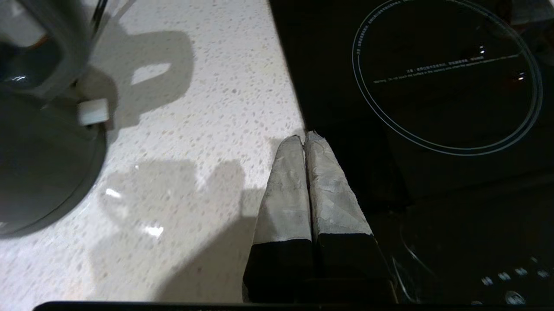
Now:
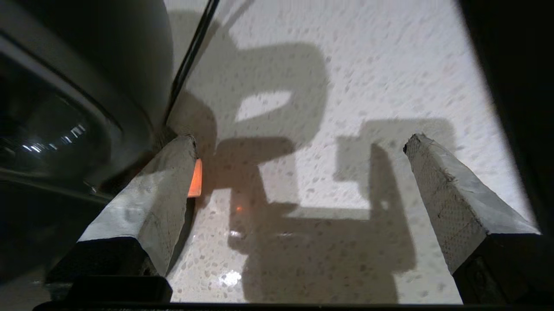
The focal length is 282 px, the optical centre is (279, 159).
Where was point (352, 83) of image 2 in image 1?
[209, 56]
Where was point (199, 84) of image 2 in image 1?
[100, 60]
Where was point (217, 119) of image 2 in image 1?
[117, 84]
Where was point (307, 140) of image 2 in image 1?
[182, 93]
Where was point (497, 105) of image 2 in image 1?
[289, 66]
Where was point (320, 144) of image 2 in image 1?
[191, 95]
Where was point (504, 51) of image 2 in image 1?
[292, 36]
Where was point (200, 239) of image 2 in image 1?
[114, 160]
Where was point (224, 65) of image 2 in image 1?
[118, 46]
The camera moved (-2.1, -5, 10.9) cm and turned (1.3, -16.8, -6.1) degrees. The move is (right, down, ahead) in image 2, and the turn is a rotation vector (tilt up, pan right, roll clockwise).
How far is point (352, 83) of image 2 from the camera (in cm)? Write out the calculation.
Match in image 1: (209, 56)
Lens distortion: small
Without the rotation = (209, 56) rotated by (-1.3, 16.8, 6.1) degrees = (304, 63)
Disparity in x = 304 - 352 = -48 px
Pixels from centre = 304 - 279 = 25 px
Depth = (focal length * move right - pixels from centre * move ahead) / disparity = (282 * (-2.1) - 25 * 10.9) / (-48) = (-592.2 - 272.5) / (-48) = -864.7 / (-48) = 18.0 cm
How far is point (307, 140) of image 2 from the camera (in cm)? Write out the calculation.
Match in image 1: (182, 93)
Lens distortion: small
Without the rotation = (182, 93) rotated by (-1.3, 16.8, 6.1) degrees = (275, 98)
Disparity in y = 98 - 140 = -42 px
Pixels from centre = 98 - 159 = -61 px
Depth = (focal length * move down - pixels from centre * move ahead) / disparity = (282 * (-5) - (-61) * 10.9) / (-42) = (-1410 - (-664.9)) / (-42) = -745.1 / (-42) = 17.7 cm
